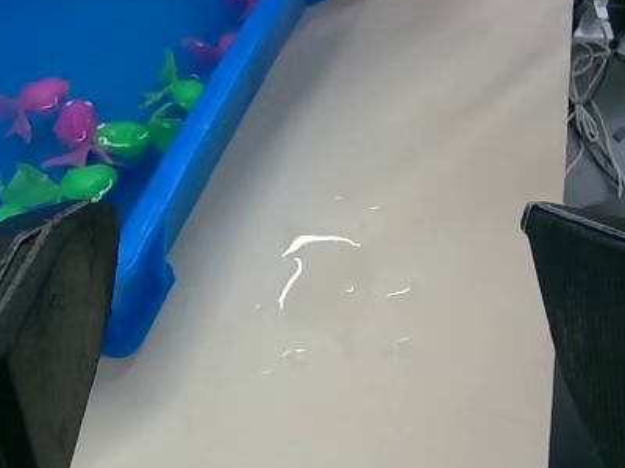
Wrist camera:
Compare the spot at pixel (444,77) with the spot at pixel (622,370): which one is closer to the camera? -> I'd say the spot at pixel (622,370).
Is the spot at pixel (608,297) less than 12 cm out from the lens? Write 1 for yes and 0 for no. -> 1
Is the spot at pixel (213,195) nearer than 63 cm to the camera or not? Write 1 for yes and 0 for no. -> 1
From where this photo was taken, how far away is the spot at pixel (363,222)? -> Estimated at 31.3 cm.
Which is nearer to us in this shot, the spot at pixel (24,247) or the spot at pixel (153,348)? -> Should be the spot at pixel (24,247).
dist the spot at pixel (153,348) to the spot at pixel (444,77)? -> About 23.1 cm, straight-line.
